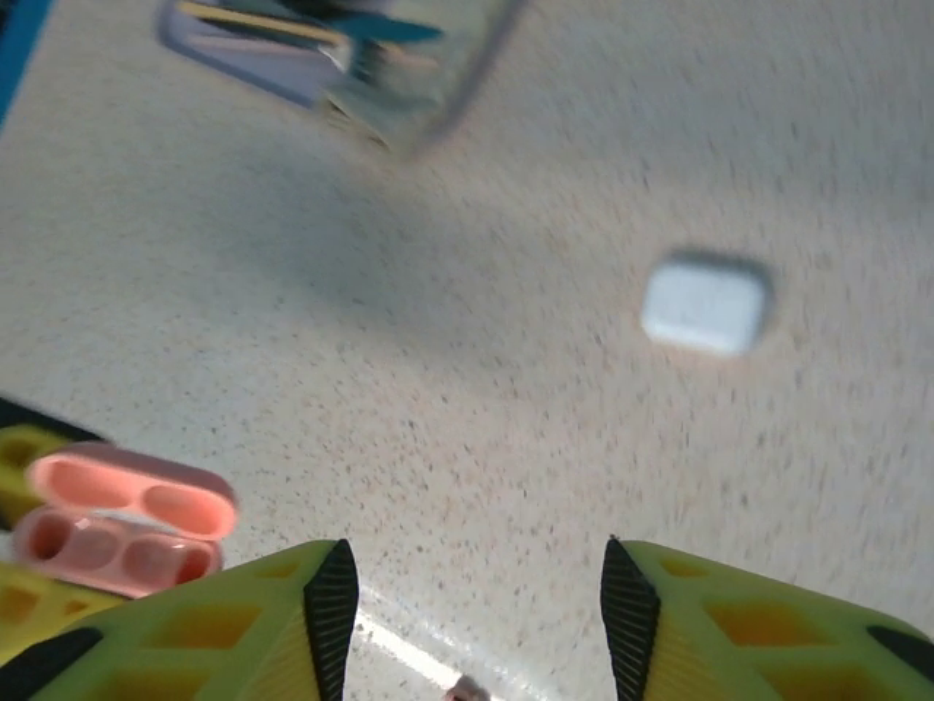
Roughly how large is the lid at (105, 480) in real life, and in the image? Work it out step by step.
Actual span ≈ 6.0 cm
Opposite edges: (32, 463), (236, 512)
Span in pixels = √((236 − 32)² + (512 − 463)²) = 210 px
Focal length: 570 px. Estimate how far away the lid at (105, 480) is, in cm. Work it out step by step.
Depth = focal length × actual span ÷ span in pixels = 570 × 6.0 ÷ 210 = 16.3 cm
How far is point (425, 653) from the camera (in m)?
0.329
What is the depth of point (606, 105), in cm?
34.4
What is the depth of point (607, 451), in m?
0.313
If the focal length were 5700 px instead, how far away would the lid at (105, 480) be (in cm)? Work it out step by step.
Depth = focal length × actual span ÷ span in pixels = 5700 × 6.0 ÷ 210 = 162.9 cm
